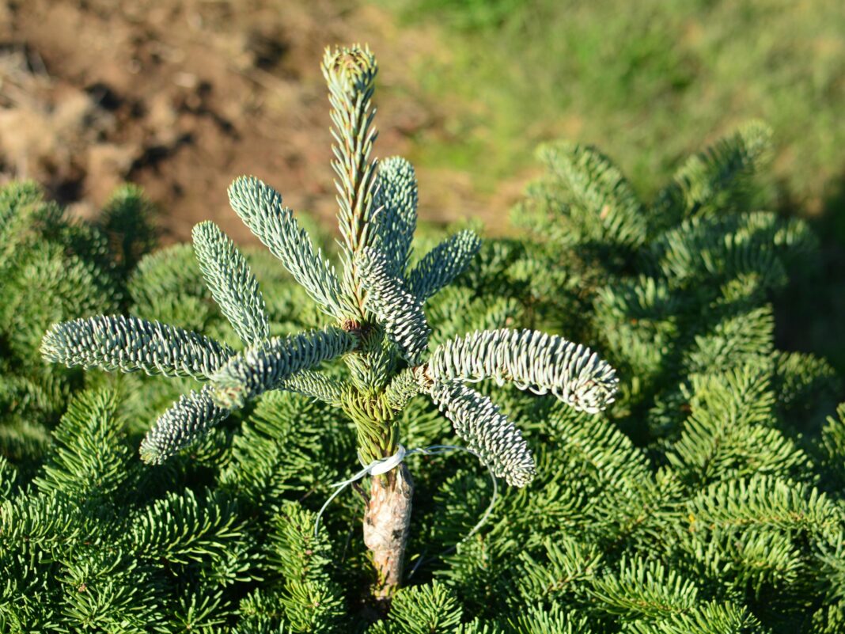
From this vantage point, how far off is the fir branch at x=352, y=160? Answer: 478 mm
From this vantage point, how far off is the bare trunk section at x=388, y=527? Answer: 559 mm
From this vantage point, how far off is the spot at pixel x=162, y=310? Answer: 716 mm
